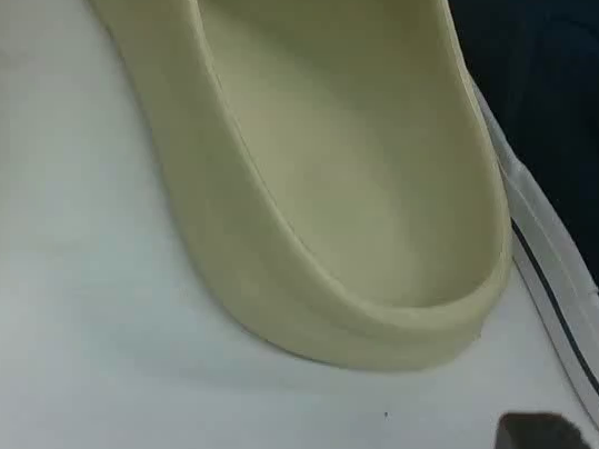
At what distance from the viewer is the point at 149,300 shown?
245 millimetres

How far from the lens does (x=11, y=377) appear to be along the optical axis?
0.218 m

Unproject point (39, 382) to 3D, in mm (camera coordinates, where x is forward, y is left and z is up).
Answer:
(219, 57, -35)

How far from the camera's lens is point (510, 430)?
0.362ft

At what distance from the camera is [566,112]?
293 millimetres

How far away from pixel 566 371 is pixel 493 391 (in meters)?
0.027

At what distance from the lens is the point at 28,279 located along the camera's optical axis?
0.775 ft

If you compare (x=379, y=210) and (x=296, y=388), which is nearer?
(x=296, y=388)

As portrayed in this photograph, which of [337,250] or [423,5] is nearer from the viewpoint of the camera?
[337,250]

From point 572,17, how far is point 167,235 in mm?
143

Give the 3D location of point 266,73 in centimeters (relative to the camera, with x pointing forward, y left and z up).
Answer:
(30.2, 1.0, 4.5)

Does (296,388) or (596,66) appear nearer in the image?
(296,388)

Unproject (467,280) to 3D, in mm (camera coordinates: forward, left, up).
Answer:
(254, -42, -14)

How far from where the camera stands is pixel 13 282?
23.4 centimetres

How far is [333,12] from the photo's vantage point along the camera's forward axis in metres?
0.317

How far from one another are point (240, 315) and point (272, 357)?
0.044 ft

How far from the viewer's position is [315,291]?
22.9 cm

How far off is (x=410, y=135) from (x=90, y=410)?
0.127 meters

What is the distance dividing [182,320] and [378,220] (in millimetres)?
63

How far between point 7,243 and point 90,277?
2.2cm

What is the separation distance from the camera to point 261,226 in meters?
0.234
